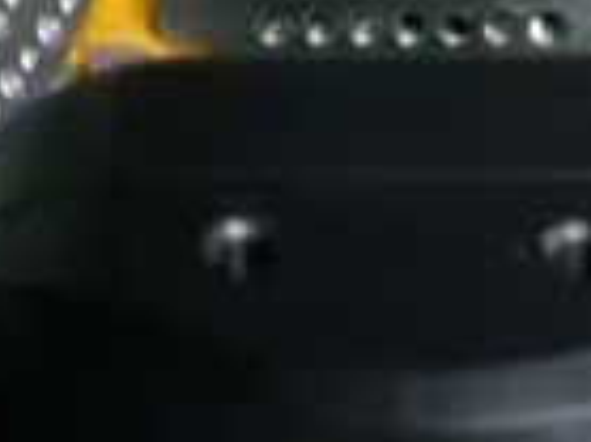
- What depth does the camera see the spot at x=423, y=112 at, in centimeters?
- Around 8.6 cm
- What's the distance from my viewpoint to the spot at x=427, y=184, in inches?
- Around 3.1 in
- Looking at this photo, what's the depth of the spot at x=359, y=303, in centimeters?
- Around 7.2 cm
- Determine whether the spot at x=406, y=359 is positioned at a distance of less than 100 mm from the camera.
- Yes
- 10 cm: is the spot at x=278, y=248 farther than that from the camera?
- No
